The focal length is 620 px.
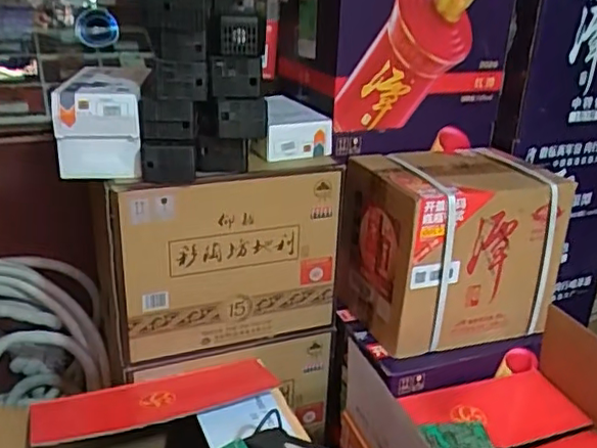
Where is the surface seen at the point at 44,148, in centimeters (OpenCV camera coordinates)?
(-48.1, -14.2, 117.7)

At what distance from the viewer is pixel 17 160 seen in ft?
3.748

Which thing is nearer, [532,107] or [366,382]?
[366,382]

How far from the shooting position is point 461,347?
3.557ft

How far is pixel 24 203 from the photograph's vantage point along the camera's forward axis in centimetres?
117.1

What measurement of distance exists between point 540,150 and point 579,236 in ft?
0.842

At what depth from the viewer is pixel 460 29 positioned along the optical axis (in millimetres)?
1115

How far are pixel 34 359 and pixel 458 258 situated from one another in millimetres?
923

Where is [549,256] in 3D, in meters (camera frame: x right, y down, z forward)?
(0.428, 0.055, 1.061)

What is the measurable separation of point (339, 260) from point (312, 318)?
0.391 feet

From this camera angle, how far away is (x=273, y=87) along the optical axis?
1207mm

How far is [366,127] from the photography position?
1.116 m

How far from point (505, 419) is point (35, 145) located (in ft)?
3.222

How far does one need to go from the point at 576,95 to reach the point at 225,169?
2.290 feet

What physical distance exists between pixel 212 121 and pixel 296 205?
20.7cm

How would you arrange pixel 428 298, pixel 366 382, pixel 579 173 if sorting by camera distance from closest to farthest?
pixel 366 382, pixel 428 298, pixel 579 173

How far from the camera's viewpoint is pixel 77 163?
888 millimetres

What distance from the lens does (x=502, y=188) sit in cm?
97.5

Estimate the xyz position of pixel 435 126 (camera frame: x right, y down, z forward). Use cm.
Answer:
(25.8, -18.3, 116.6)

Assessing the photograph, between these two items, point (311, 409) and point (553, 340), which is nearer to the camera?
point (553, 340)

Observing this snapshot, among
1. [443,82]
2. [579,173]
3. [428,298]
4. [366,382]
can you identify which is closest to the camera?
[366,382]

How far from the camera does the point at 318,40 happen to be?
1.128 meters
